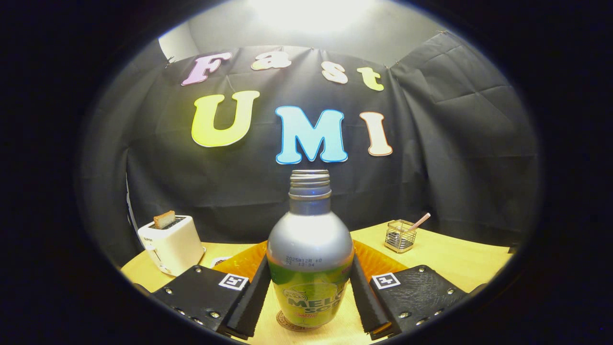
1. Of point (189,196) and the labelled bottle seen at (310,249), which lies nearer to the camera?
The labelled bottle seen at (310,249)
2. Tell me the distance from the viewpoint to point (324,212). Report lengths in mm. Write numbers in words.
Ninety-nine millimetres
3. Guess how far point (330,163) is from the lens. Report lengths in mm. Write numbers in words.
Six hundred sixty millimetres
